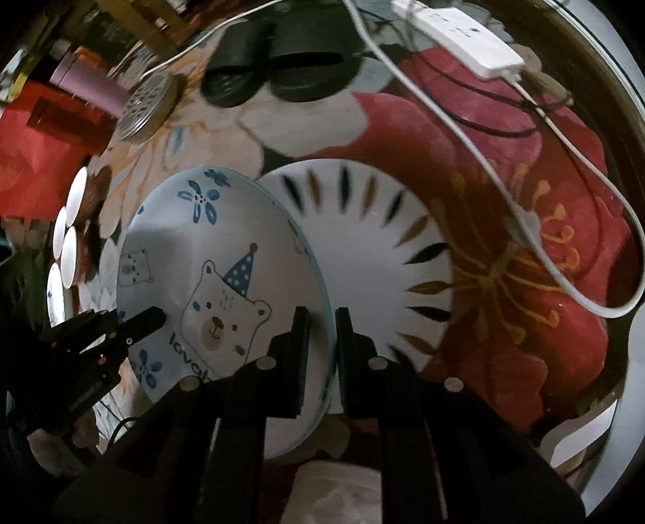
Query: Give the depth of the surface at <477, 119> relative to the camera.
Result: About 18.3 centimeters
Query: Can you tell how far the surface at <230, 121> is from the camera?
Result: About 25.0 centimeters
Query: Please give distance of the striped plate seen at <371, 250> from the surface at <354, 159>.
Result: About 8.5 centimeters
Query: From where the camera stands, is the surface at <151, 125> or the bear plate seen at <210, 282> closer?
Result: The bear plate seen at <210, 282>
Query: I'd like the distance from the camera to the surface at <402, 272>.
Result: About 18.0 centimeters
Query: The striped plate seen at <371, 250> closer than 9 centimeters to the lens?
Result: No
